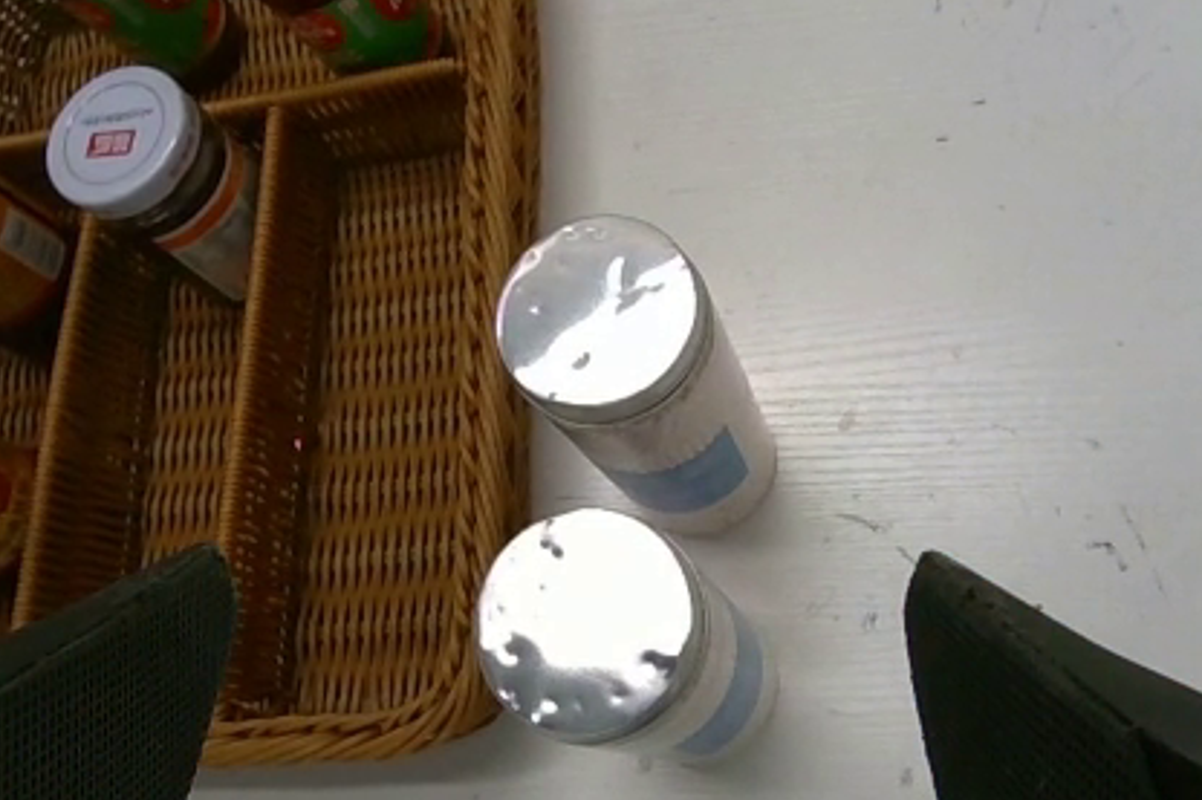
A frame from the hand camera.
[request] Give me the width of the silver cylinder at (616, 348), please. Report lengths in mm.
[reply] 54 mm
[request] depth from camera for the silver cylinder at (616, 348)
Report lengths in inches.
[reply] 11.8 in
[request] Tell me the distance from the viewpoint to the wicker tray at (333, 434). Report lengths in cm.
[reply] 47.9 cm
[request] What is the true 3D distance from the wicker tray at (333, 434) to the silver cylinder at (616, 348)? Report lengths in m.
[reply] 0.216 m
